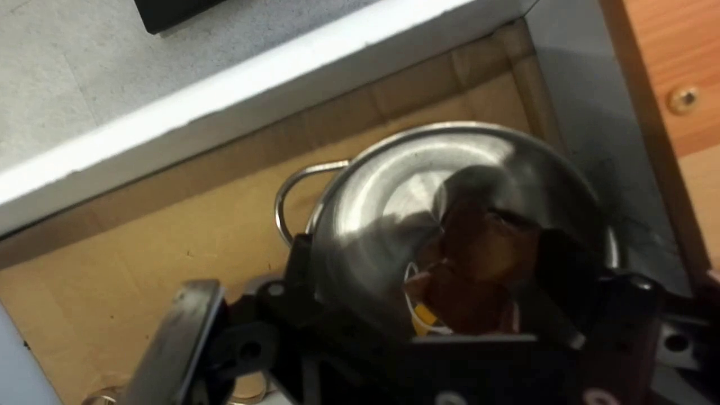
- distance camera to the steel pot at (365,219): 19.9cm
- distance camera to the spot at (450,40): 17.1cm
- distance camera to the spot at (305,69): 13.4cm
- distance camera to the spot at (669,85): 10.7cm
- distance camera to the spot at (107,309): 24.5cm
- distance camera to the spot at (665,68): 10.7cm
